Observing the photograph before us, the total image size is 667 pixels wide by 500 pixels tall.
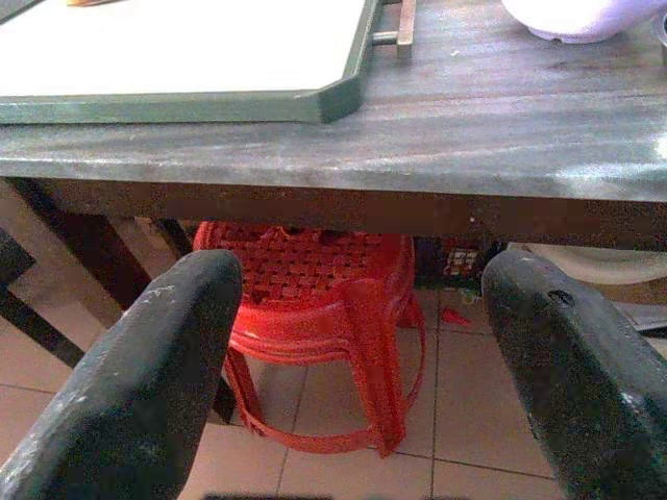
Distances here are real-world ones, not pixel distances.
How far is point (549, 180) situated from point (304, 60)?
6.77 inches

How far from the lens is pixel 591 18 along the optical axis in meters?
0.268

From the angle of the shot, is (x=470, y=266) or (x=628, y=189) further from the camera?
(x=470, y=266)

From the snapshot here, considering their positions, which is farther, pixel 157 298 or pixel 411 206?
pixel 411 206

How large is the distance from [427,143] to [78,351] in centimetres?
88.2

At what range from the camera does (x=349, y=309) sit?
507mm

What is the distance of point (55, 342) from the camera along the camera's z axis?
31.49 inches

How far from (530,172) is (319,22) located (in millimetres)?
207

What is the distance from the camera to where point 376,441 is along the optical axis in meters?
0.740

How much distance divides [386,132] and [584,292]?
194 mm

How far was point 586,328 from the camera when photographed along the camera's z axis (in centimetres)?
6.9

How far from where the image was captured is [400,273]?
530 mm

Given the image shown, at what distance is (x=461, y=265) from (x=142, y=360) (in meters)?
0.947

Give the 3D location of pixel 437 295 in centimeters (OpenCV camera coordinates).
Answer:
(23.5, 10.7, 99.5)

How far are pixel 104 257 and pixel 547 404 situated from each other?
1.612ft

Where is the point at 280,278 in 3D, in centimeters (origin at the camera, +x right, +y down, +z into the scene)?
(-6.9, 3.6, 52.3)

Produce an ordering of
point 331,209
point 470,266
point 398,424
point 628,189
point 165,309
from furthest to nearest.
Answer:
point 470,266
point 398,424
point 331,209
point 628,189
point 165,309

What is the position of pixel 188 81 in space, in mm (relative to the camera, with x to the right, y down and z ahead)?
(-99, -112, 279)

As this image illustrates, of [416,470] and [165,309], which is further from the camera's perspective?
[416,470]

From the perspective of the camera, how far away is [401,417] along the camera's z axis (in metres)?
0.721

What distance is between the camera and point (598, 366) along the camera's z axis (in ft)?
0.206

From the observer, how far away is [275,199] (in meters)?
0.273

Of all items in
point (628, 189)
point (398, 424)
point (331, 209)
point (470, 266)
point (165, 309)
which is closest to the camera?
point (165, 309)
